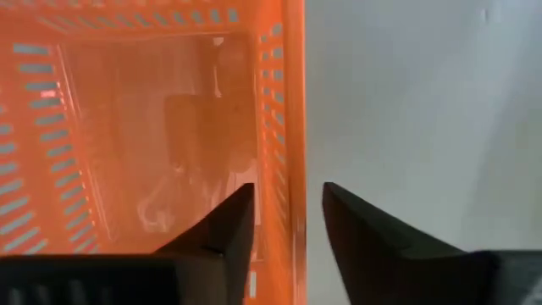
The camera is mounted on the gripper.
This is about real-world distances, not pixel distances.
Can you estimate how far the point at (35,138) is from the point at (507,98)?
My estimate is 23.5cm.

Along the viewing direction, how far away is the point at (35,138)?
The point at (35,138) sits about 13.4cm away.

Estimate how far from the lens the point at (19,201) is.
About 13.2cm.

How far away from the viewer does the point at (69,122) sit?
13.8cm, roughly.

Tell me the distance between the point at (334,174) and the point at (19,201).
Just about 15.6cm.

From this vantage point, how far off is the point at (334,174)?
Close to 14.5cm.

